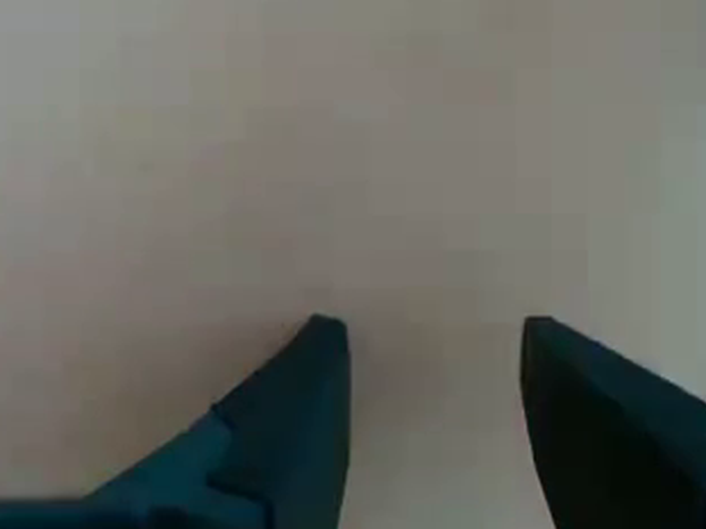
Depth estimate for the point at <441, 162>, please.
=> 11.0 cm
Where along the depth axis is the point at <257, 205>, counting from the camera?
=> 10.2 cm
Depth reading at the point at <103, 103>?
=> 9.5 cm
Find the depth of the point at <434, 150>.
=> 11.0 cm
Is the gap between the camera and the point at <141, 346> smaller than 6.5 cm?
=> no
